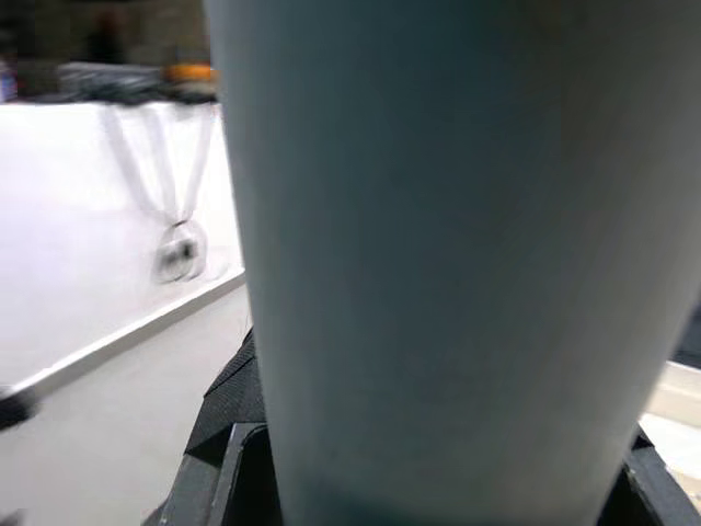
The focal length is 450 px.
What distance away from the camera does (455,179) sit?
0.04 meters

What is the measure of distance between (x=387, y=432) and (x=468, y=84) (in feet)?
0.13

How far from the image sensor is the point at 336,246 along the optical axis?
0.158 feet

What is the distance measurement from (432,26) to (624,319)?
37mm

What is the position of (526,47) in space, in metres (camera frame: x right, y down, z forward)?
(0.016, -0.019, 0.040)

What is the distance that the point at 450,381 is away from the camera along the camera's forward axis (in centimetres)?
5.1

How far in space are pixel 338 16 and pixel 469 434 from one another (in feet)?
0.16

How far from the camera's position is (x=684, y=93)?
0.141 feet

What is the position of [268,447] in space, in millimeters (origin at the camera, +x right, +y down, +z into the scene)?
(-12, 29, 67)

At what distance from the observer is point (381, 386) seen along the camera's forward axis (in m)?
0.05

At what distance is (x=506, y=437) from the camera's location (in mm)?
54

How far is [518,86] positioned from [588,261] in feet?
0.06

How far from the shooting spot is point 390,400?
53mm

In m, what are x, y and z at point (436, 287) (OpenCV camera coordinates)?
(0.009, 0.003, 0.047)

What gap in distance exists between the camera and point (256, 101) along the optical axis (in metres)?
0.05

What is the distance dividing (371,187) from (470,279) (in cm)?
1.4

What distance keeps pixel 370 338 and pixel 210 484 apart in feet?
0.11

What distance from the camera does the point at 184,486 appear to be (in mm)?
61
